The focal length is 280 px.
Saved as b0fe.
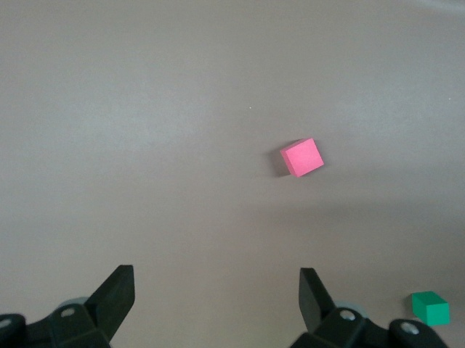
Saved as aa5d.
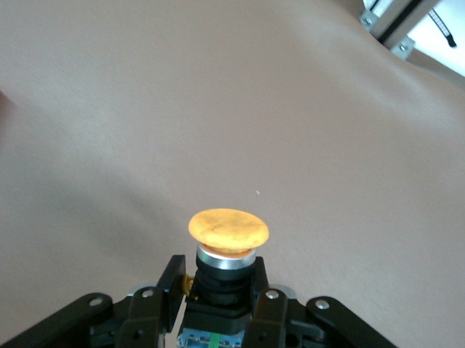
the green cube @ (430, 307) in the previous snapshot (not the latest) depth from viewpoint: 61 cm
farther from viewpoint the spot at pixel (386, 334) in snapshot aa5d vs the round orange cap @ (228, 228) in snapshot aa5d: the spot at pixel (386, 334) in snapshot aa5d
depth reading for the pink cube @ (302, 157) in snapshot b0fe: 56 cm
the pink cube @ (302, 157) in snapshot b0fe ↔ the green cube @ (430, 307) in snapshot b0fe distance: 44 cm
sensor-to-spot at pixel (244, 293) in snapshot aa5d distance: 14 cm
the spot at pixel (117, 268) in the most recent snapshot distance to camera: 29 cm
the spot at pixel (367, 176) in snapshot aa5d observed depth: 33 cm
